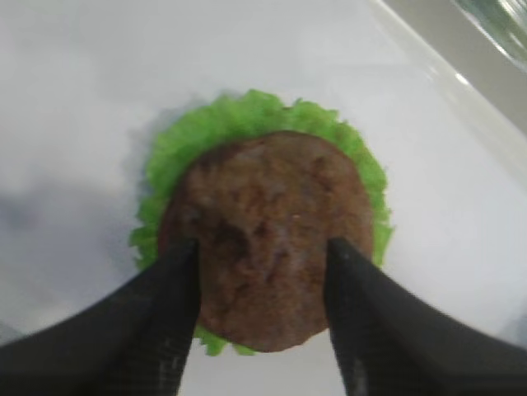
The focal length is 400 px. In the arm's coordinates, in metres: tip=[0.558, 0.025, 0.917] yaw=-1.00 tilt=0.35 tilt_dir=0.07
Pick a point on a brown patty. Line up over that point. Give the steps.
Brown patty: pixel (262, 201)
Going straight down, the gripper lands at: (248, 244)
Gap right in the picture ≈ 0.006 m
Gap up in the picture ≈ 0.016 m
Picture right, in the arm's axes = (cos(yaw), sin(yaw)) = (cos(-1.00), sin(-1.00)) = (0.540, -0.841)
Picture up, in the arm's axes = (-sin(yaw), cos(yaw)) = (0.841, 0.540)
Move = gap right × picture right + gap up × picture up = 0.006 × (0.540, -0.841) + 0.016 × (0.841, 0.540) = (0.017, 0.004) m
New position = tip + move = (0.558, 0.025) + (0.017, 0.004) = (0.575, 0.029) m
Length of the move = √(0.017² + 0.004²) = 0.017 m
Already lined up (within 0.02 m)? 0.017 < 0.02, so yes
